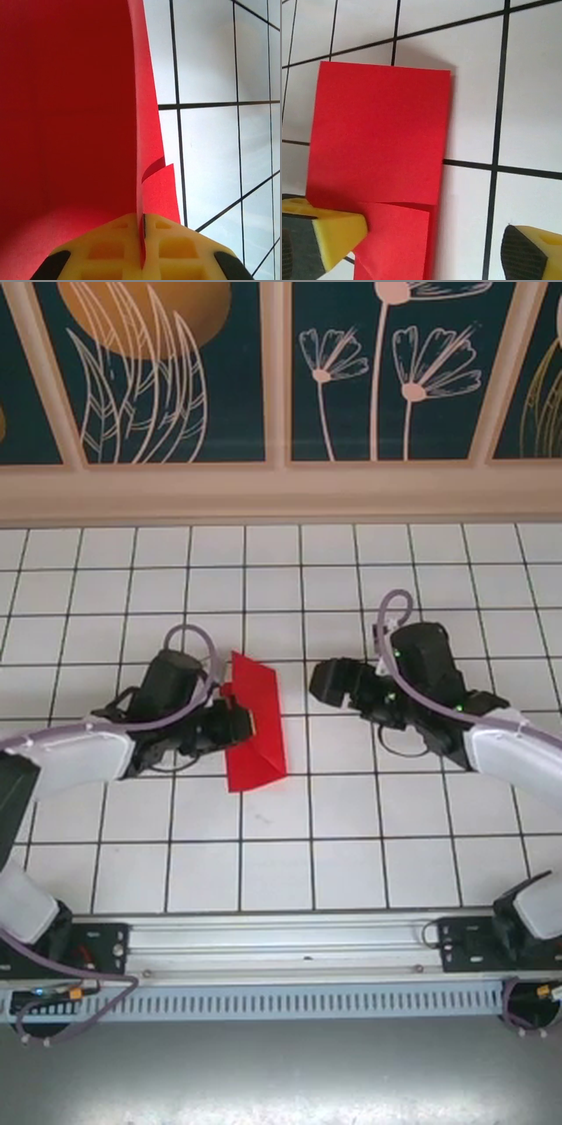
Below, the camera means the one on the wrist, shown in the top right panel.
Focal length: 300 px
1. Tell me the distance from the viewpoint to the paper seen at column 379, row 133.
I'd estimate 211 mm.
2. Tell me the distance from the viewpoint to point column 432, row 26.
I'd estimate 234 mm.
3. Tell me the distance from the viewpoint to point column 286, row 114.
I'd estimate 377 mm.
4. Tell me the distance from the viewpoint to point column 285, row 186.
I'd estimate 362 mm.
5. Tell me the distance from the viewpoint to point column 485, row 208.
I'd estimate 195 mm.
